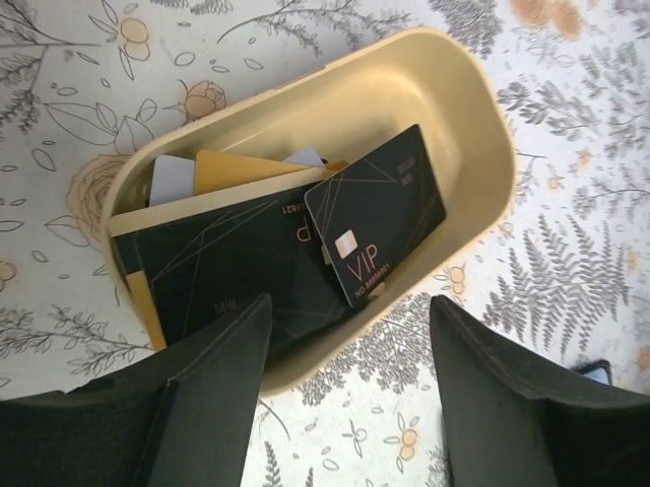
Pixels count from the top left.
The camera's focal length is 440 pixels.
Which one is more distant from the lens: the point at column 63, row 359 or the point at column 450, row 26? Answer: point at column 450, row 26
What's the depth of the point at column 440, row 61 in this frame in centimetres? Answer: 21.5
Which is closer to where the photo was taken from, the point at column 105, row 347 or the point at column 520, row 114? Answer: point at column 105, row 347
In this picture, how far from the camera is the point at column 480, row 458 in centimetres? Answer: 8.6
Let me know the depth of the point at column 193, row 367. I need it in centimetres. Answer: 8.7
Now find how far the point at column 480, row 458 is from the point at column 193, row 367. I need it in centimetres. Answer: 6.1
